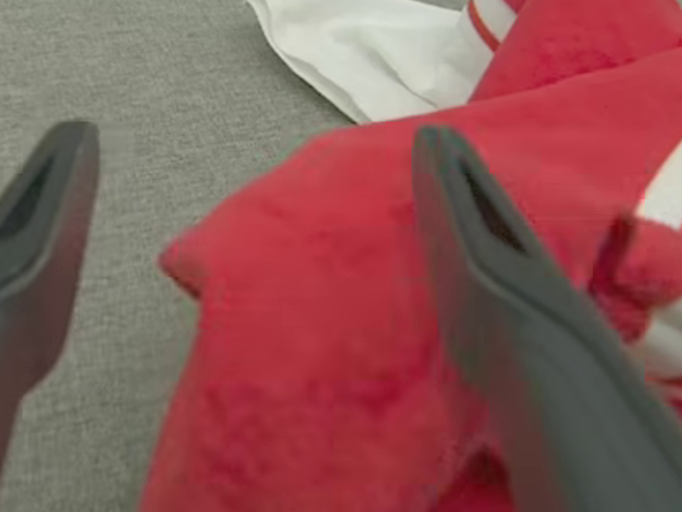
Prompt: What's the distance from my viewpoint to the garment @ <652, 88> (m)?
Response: 0.184 m

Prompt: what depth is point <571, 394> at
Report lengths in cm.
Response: 7.5 cm

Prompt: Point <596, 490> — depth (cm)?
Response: 6.8 cm

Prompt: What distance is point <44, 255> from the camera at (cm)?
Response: 8.1 cm

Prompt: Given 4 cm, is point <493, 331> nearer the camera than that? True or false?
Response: False

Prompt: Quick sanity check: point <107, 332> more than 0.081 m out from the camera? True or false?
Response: True

